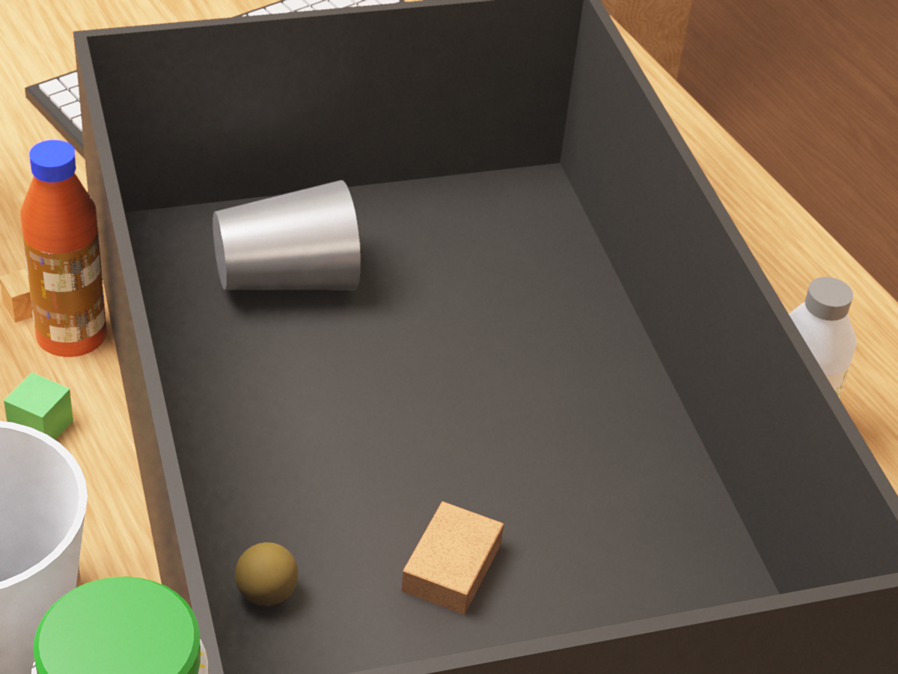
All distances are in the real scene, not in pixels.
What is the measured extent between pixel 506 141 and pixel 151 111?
297 mm

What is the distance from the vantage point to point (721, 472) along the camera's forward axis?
1.204 m

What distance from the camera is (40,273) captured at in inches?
47.22

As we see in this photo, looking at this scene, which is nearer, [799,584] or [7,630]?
[7,630]

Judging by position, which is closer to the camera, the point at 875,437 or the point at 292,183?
the point at 875,437

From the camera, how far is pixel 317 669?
1.065m

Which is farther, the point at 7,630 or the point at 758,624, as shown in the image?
the point at 758,624

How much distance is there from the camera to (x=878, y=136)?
2.796m

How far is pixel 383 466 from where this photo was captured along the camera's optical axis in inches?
46.90

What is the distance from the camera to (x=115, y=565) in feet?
3.664

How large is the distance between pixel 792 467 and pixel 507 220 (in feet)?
1.285

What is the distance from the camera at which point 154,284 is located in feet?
4.297

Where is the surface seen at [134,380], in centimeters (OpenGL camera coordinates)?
(-20.0, -2.8, -110.0)

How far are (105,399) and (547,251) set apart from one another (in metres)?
0.371

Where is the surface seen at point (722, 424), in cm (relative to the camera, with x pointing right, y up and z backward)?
(18.8, -6.0, -119.0)

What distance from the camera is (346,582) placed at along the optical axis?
3.662ft

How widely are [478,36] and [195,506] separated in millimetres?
440
